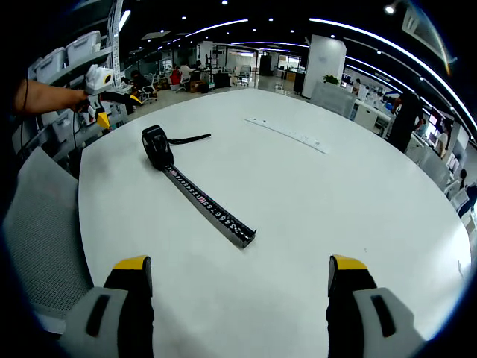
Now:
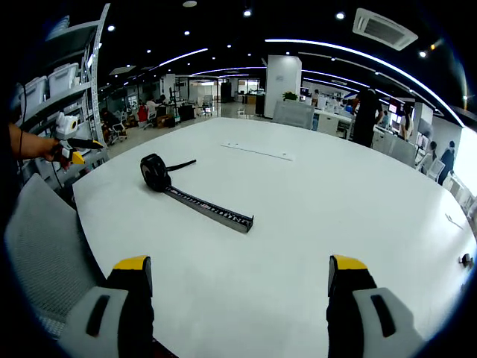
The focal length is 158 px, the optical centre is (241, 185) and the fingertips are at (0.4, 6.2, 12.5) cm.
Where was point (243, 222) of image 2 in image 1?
[243, 234]
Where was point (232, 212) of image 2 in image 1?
[232, 217]
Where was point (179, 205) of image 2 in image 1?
[175, 190]
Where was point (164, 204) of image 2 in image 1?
[160, 186]
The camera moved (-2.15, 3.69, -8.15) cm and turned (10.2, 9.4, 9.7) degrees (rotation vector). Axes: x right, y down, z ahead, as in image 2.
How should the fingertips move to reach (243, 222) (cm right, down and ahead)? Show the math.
Match in image 1: (243, 234)
Lens distortion: small
Corrected for the turn = (243, 234) rotated by (-10.2, -9.4, -9.7) degrees = (228, 269)
Parallax in y = 269 − 222 = 47 px
Pixels from centre = 269 − 185 = 84 px
Depth = (focal length × move down − pixels from centre × move ahead) ÷ parallax = (158 × 3.69 − 84 × (-8.15)) ÷ 47 = (583.02 − (-684.6)) ÷ 47 = 1267.62 ÷ 47 = 27.0 cm
Right of the camera ≈ 0.5 cm
Down from the camera ≈ 6.5 cm
From the fingertips = (right, down, depth) − fingertips = (0.5, 6.5, 27.0) − (0.4, 6.2, 12.5) = (0.1, 0.3, 14.5) cm
Between the fingers? no
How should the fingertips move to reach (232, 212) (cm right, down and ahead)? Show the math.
Match in image 1: (232, 217)
Lens distortion: small
Corrected for the turn = (232, 217) rotated by (-10.2, -9.4, -9.7) degrees = (213, 252)
Parallax in y = 252 − 212 = 40 px
Pixels from centre = 252 − 185 = 67 px
Depth = (focal length × move down − pixels from centre × move ahead) ÷ parallax = (158 × 3.69 − 67 × (-8.15)) ÷ 40 = (583.02 − (-546.05)) ÷ 40 = 1129.07 ÷ 40 = 28.2 cm
Right of the camera ≈ -1.5 cm
Down from the camera ≈ 5.0 cm
From the fingertips = (right, down, depth) − fingertips = (-1.5, 5.0, 28.2) − (0.4, 6.2, 12.5) = (-1.9, -1.2, 15.7) cm
Between the fingers? no
